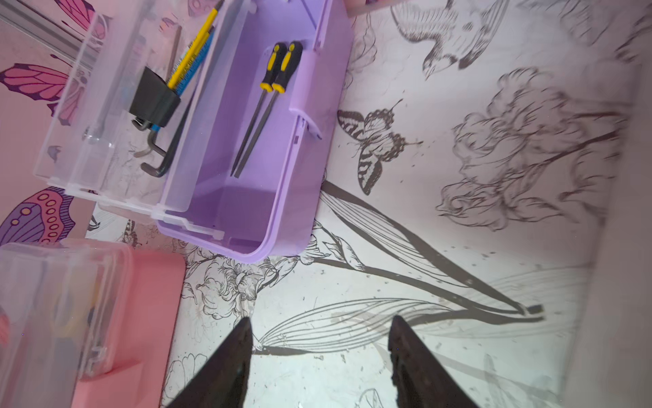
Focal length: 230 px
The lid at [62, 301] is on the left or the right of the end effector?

Left for the lid at [62, 301].

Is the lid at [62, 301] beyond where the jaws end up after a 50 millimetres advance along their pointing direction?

Yep.

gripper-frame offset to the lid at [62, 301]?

The gripper should go 238 millimetres to the left, 83 millimetres down and 84 millimetres forward.

